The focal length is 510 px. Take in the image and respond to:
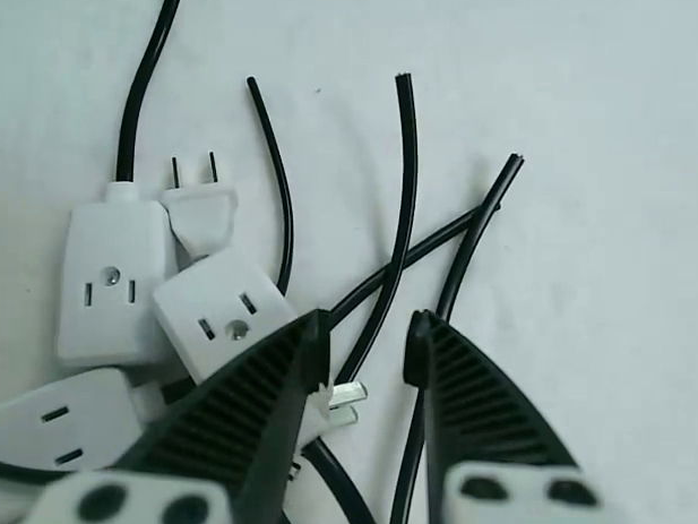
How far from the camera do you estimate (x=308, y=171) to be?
0.19 metres

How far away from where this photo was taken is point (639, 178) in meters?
0.20

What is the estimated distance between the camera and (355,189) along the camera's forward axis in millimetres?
188

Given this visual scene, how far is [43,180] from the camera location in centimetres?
18.0

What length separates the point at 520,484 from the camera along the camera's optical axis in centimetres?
7.6

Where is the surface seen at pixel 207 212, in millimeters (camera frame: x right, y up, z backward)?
(-47, 16, -169)

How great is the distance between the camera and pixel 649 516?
0.16 metres

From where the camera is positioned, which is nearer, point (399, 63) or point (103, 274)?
point (103, 274)

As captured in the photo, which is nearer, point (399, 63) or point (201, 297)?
point (201, 297)

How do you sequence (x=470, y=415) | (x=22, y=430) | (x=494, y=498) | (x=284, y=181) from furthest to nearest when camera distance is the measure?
(x=284, y=181) → (x=22, y=430) → (x=470, y=415) → (x=494, y=498)

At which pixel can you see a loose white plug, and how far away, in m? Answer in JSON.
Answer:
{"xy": [203, 212], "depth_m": 0.169}

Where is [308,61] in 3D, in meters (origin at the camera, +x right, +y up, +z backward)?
(-0.016, 0.078, -0.201)

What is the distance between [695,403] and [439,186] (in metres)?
0.12

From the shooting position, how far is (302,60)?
0.20 metres

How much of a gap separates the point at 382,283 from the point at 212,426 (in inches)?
3.74

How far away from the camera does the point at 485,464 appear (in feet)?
0.27

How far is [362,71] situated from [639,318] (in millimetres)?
139

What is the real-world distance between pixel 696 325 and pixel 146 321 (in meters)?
0.19
